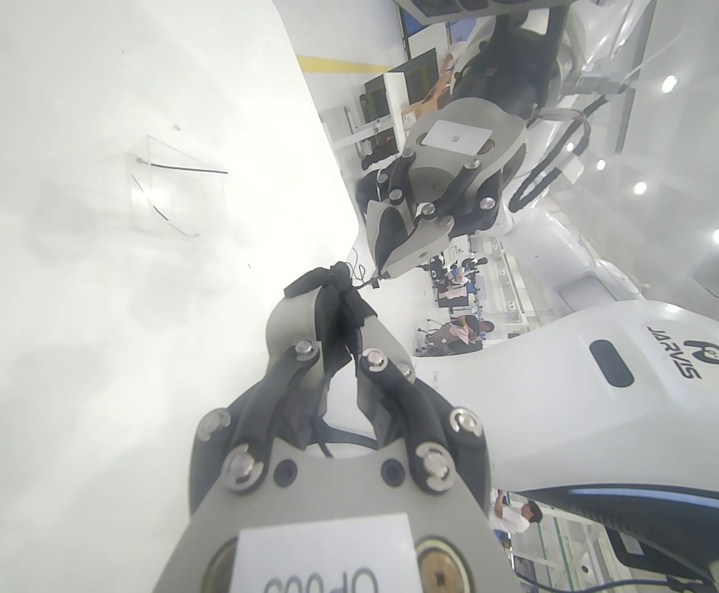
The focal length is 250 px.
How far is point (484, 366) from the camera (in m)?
0.41
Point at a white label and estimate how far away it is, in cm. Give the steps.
Location: (363, 555)
Edges: (236, 553), (414, 553)
Span in the image = 414 − 236 = 178 px
Actual span ≈ 3.5 cm
Depth = focal length × actual span / span in the image = 250 × 3.5 / 178 = 4.9 cm
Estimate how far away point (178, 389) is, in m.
0.31
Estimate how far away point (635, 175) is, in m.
4.04
